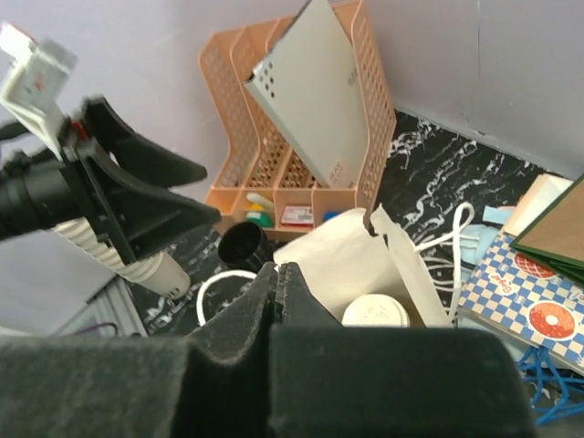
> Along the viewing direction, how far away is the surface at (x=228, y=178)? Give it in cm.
about 86.0cm
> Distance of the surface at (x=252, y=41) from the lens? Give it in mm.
about 778mm
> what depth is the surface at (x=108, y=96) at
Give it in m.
about 0.745m
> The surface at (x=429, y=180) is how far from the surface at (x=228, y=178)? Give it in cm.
about 41.3cm
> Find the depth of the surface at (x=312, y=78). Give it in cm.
about 65.3cm
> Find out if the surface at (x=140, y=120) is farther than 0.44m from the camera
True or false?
true
